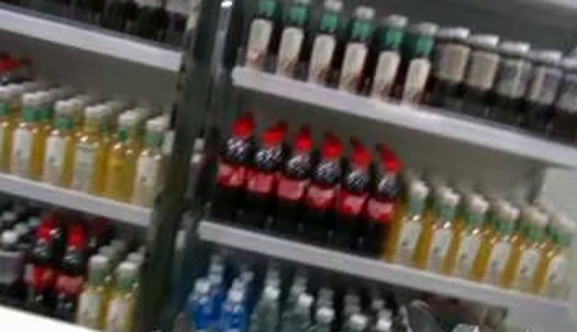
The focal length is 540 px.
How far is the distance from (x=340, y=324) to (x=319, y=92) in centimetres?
56.4

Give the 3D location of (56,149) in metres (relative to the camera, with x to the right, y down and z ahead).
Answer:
(-0.538, -0.037, 1.258)

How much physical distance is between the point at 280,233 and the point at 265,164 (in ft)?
0.546

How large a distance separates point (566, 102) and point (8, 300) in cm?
139.6

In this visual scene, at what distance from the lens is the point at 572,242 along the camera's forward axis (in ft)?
4.193

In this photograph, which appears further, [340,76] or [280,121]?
[280,121]

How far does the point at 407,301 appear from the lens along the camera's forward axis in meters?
1.456

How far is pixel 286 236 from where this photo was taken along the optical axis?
49.95 inches

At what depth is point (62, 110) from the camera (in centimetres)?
125.8

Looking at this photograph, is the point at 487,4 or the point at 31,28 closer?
the point at 31,28

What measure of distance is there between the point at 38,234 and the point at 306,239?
0.653 m

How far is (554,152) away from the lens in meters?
1.229

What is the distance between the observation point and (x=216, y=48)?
1121mm

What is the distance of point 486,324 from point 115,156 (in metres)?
1.015

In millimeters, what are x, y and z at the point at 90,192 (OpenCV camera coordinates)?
(-464, 62, 1268)

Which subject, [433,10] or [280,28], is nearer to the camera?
[280,28]

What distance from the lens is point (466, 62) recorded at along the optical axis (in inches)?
49.56

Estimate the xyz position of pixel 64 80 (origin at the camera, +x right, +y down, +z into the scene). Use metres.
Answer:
(-0.616, -0.232, 1.504)

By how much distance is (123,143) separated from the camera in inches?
50.26

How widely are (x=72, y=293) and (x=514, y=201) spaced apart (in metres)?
1.102

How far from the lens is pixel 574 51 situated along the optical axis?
153.3 centimetres
